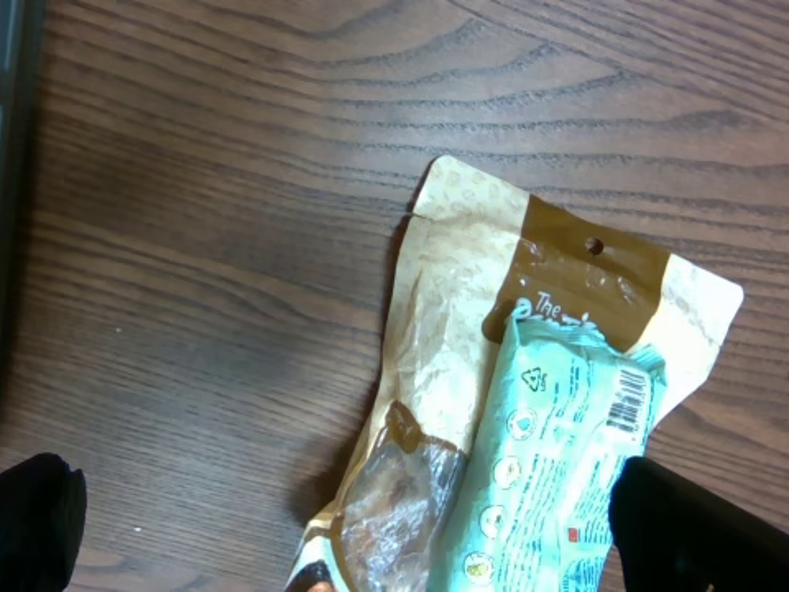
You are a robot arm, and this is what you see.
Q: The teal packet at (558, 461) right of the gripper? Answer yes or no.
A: yes
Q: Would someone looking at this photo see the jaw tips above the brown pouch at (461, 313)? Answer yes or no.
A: no
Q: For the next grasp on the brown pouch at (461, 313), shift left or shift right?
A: right
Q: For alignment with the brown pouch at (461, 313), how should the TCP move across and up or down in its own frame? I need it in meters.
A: 0.052 meters right, 0.026 meters down
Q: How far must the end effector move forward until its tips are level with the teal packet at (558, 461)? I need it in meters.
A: 0.086 meters
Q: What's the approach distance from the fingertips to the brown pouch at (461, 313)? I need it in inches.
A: 4.6 inches
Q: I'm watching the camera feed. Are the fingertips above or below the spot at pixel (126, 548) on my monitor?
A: above
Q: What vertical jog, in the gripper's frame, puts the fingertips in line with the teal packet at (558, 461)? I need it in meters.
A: 0.075 meters down
